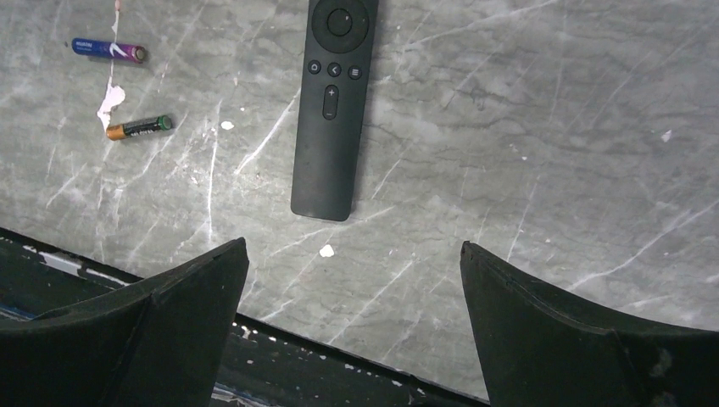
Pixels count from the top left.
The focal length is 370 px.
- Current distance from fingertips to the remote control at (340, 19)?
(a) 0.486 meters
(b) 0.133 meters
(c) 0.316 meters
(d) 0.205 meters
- (b)
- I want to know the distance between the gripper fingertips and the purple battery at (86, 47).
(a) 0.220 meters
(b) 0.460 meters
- (a)
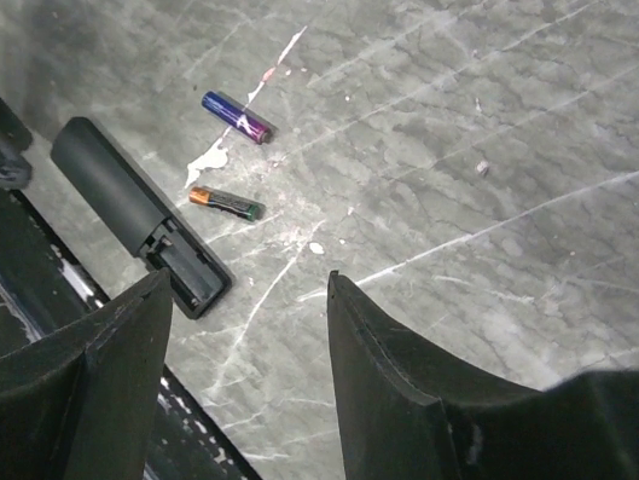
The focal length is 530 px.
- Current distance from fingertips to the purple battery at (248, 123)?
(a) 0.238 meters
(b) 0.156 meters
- (b)
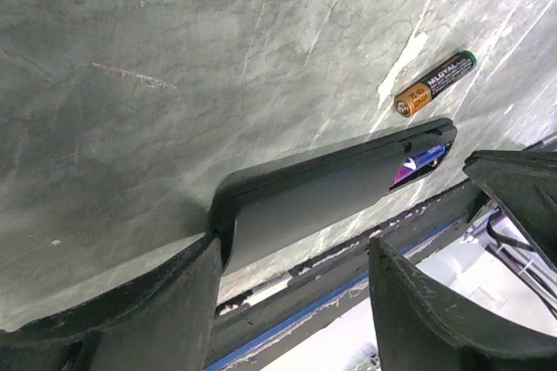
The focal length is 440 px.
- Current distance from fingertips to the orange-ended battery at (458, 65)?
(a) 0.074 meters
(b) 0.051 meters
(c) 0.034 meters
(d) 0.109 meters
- (d)
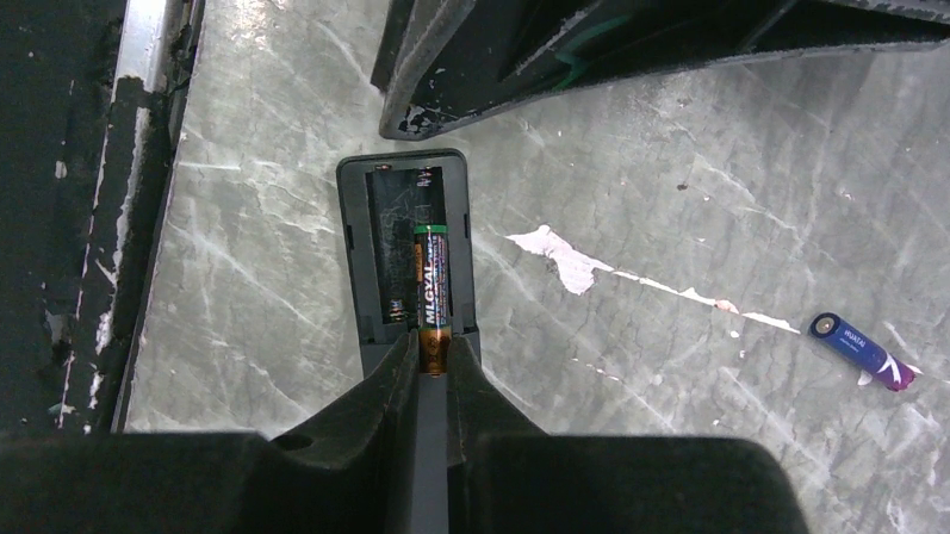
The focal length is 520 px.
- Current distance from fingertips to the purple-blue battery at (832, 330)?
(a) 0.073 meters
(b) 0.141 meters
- (b)
